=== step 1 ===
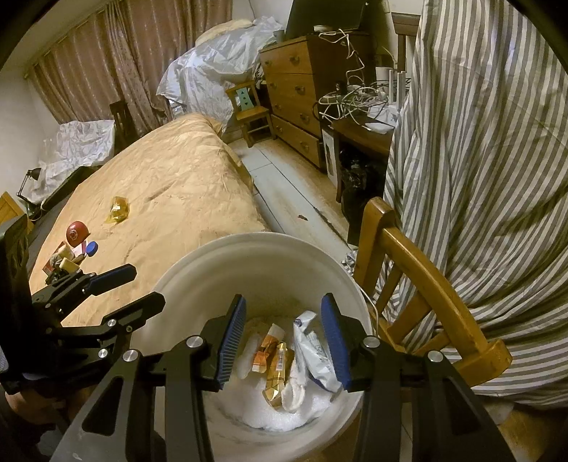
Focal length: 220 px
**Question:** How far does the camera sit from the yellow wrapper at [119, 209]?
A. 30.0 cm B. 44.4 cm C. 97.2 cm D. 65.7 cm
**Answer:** B

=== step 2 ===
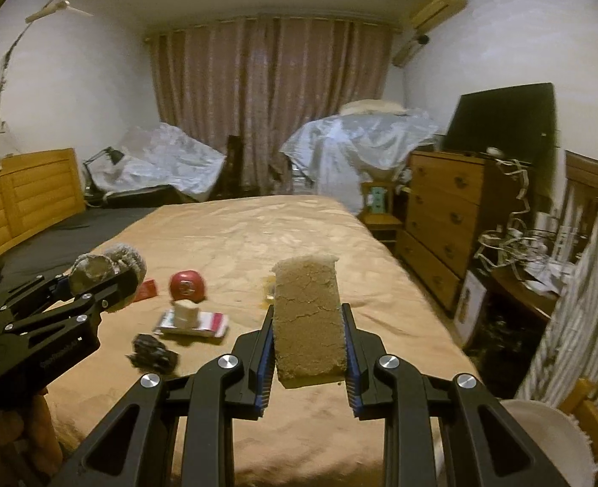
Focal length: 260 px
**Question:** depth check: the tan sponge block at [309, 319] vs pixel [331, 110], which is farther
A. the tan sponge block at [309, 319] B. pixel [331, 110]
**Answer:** B

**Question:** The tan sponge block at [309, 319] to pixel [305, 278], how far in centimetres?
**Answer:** 1.9 cm.

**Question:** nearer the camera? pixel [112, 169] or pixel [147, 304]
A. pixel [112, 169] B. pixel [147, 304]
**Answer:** B

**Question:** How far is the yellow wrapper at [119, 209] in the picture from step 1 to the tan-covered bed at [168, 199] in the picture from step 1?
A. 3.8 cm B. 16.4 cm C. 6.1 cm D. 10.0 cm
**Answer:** B

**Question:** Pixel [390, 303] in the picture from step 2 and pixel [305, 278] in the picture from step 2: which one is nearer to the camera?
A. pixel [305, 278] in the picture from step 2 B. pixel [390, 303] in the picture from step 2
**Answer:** A

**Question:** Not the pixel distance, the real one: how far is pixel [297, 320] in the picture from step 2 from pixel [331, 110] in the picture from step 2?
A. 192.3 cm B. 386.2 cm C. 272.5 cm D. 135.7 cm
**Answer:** C

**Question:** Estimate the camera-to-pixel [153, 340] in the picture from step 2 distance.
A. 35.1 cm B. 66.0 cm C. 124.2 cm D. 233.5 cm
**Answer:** A

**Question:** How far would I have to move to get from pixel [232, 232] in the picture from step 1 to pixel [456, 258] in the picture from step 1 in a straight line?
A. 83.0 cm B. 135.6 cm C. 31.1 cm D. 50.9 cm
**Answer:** D

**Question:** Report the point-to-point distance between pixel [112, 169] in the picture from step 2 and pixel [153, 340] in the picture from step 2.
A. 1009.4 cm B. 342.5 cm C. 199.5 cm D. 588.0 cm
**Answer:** C

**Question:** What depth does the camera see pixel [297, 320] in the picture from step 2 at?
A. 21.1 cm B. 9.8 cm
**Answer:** B

